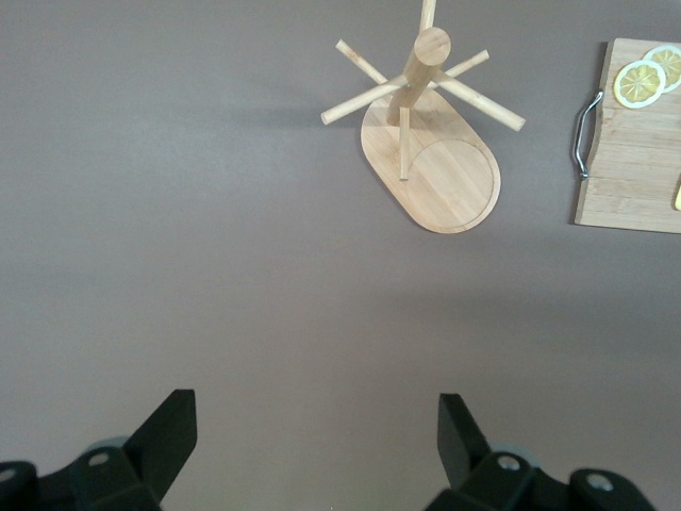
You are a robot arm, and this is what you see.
I'd like the distance from the camera to point [136, 306].
=> Estimated at 23.8 inches.
quick check: the bamboo cutting board at pixel [633, 169] or point [316, 438] closer to cam?
=> Looks like the bamboo cutting board at pixel [633, 169].
depth of point [287, 171]
=> It's 22.4 inches away.
Check: point [653, 295] nearer than 10 inches to camera? (yes/no)
=> No
